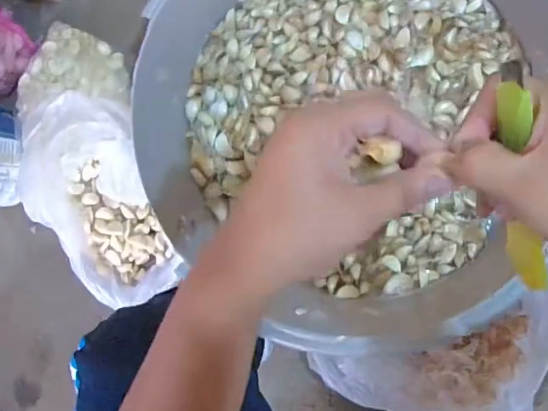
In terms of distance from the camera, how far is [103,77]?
2.712 ft

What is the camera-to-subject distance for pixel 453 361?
1.971ft

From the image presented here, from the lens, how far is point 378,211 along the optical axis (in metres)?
0.226

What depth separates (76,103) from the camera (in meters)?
0.723

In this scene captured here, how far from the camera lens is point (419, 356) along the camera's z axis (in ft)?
2.066

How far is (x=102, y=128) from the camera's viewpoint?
2.396ft

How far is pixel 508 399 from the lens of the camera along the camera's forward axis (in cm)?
60.5

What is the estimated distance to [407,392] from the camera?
635 mm
